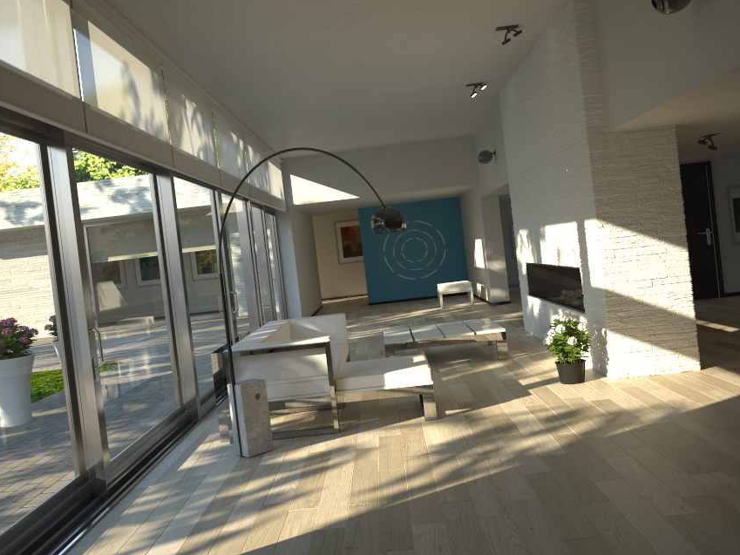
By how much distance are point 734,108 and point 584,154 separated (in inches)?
45.0

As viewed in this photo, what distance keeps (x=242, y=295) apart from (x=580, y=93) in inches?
182

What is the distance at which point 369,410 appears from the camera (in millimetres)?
6040

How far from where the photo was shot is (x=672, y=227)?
616 centimetres

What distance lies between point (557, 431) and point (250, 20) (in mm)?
3645

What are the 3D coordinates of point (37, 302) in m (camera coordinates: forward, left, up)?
(4.10, 1.78, -0.14)

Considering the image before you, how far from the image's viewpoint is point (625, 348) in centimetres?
620

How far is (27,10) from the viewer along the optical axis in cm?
378

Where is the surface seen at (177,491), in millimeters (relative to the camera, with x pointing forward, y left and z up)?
(4398, 1099, -1222)

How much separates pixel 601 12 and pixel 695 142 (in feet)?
8.49

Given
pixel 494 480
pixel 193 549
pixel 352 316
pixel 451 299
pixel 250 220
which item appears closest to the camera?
pixel 193 549

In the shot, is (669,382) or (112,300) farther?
(669,382)

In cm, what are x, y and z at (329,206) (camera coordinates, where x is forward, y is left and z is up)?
(1534, 80, 142)

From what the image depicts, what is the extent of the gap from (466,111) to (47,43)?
7.82 m

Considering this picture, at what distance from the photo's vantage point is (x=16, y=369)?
3791 mm

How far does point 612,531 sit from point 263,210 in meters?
9.31

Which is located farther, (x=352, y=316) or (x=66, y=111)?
(x=352, y=316)

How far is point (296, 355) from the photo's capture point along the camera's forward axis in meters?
5.46

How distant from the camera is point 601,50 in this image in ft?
19.8

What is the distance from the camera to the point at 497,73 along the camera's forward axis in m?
8.68

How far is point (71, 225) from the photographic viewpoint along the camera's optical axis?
4384 mm

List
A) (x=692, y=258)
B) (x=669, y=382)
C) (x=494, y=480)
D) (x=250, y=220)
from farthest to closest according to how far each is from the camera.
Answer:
(x=692, y=258) > (x=250, y=220) > (x=669, y=382) > (x=494, y=480)

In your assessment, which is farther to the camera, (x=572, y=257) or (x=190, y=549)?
(x=572, y=257)
